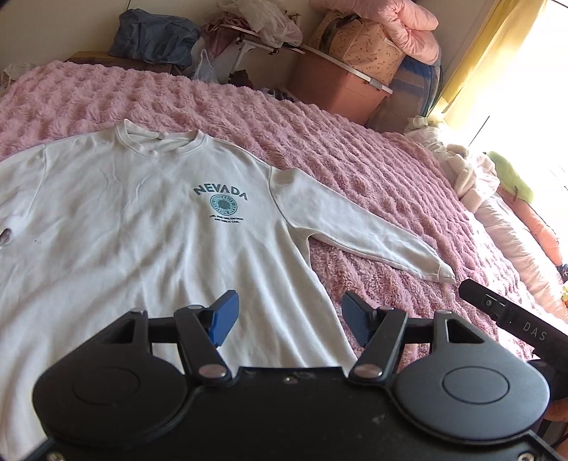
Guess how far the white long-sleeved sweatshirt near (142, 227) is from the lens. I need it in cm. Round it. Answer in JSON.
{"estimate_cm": 32}

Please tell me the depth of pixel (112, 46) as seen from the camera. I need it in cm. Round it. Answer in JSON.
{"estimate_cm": 96}

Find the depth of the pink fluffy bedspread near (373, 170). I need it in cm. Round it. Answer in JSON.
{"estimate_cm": 80}

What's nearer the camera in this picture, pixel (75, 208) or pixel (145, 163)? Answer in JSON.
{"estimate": "pixel (75, 208)"}

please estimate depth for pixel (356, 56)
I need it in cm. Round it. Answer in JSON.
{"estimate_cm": 119}

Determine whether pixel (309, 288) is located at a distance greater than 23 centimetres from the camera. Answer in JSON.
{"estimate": true}

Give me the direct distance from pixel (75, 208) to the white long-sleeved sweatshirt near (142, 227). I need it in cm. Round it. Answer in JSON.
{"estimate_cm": 11}

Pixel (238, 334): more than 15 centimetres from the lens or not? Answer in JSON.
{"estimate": true}

